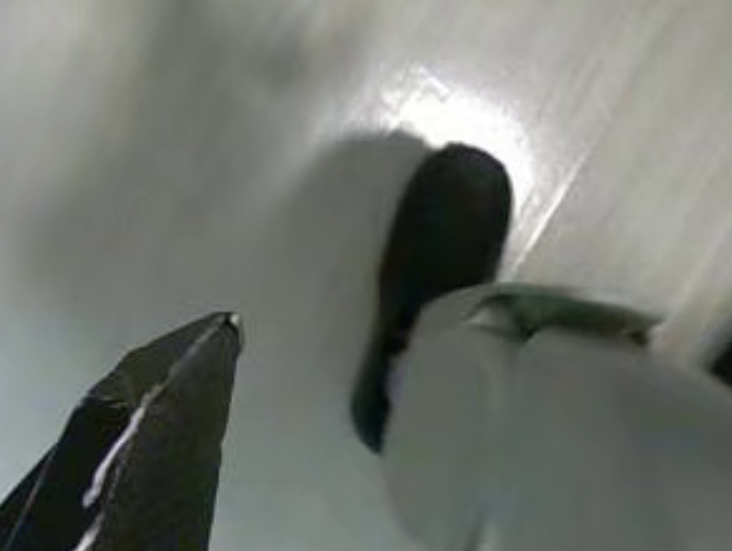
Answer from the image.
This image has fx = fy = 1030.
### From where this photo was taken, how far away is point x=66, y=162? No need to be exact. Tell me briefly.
About 63 cm from the camera.

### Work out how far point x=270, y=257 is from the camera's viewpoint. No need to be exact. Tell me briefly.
64 cm.

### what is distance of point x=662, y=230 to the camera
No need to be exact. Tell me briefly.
About 63 cm from the camera.

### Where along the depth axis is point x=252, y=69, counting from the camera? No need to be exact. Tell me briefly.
Roughly 62 cm.

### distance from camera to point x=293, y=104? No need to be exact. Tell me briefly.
Close to 62 cm.

